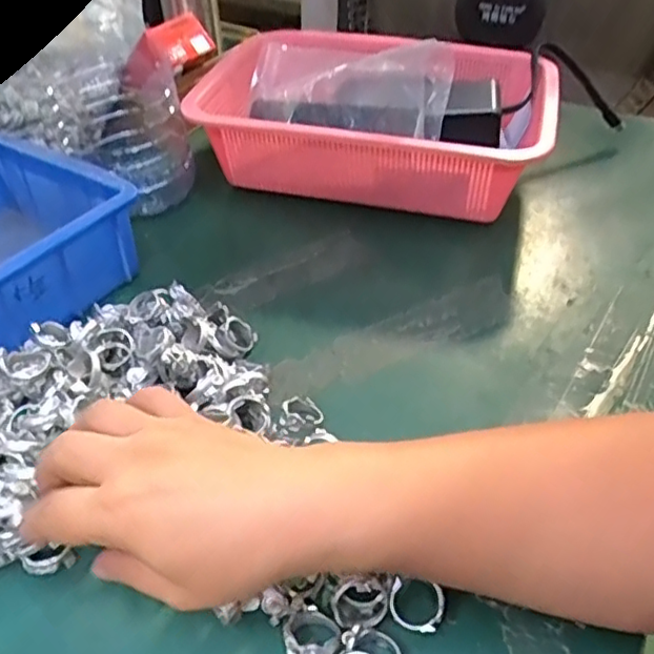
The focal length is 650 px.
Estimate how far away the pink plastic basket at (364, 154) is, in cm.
58.5
